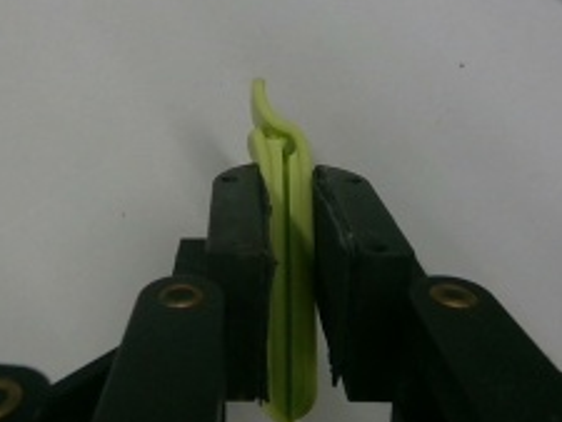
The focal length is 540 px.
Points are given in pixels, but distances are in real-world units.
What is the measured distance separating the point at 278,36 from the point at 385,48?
29 mm

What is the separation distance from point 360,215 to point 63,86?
94 millimetres

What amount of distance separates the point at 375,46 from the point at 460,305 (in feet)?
0.312

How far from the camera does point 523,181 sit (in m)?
0.138

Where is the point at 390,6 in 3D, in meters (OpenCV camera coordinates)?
(0.030, -0.057, 0.150)

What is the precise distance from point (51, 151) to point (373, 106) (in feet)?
0.271

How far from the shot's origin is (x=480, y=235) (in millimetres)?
133

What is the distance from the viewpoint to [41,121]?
0.437 feet

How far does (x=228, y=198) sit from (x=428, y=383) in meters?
0.039

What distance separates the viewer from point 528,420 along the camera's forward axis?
5.2 centimetres

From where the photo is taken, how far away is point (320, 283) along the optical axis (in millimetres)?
88

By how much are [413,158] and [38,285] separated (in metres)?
0.095

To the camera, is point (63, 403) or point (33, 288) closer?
point (63, 403)

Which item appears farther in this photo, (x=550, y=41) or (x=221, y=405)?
(x=550, y=41)

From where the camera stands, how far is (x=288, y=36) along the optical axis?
0.477 feet

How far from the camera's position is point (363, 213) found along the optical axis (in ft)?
0.267

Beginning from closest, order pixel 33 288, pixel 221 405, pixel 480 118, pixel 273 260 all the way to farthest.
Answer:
1. pixel 221 405
2. pixel 273 260
3. pixel 33 288
4. pixel 480 118

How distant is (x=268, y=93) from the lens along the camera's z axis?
0.140m

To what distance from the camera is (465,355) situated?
2.38 inches

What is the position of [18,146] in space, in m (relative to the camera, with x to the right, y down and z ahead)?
(-0.066, -0.016, 0.131)

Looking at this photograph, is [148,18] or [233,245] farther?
[148,18]

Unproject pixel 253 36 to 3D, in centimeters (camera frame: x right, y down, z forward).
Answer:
(-0.8, -4.7, 14.5)

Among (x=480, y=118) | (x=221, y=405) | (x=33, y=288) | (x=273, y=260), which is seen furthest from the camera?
(x=480, y=118)
